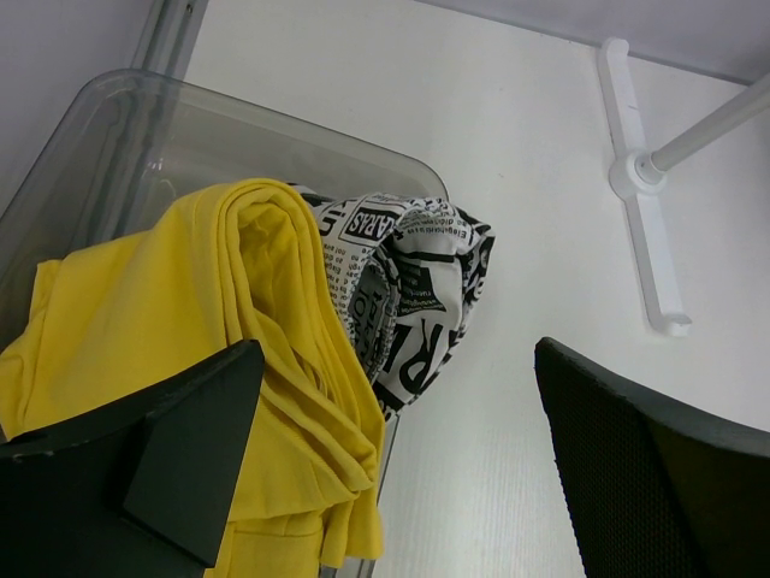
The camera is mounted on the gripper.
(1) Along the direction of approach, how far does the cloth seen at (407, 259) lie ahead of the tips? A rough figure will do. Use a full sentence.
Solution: For the fingertips to be even with the cloth seen at (407, 259), the arm must advance 13 centimeters.
